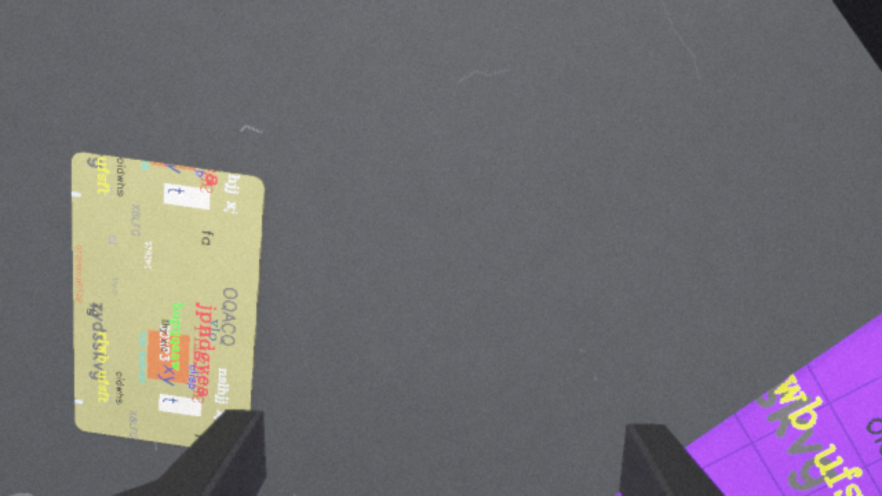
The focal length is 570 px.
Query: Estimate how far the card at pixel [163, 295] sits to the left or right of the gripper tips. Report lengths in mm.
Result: 82 mm to the left.
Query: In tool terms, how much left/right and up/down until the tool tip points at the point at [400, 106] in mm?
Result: 12 mm to the left, 61 mm up.
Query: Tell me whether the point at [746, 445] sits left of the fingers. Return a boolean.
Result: False
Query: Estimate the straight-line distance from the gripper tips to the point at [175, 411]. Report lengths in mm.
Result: Approx. 108 mm.
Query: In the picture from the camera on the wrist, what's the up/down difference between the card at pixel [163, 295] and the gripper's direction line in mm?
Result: 8 mm up.
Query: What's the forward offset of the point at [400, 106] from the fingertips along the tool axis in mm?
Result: Approx. 63 mm.
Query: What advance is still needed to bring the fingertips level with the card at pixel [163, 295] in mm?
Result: Approx. 64 mm.
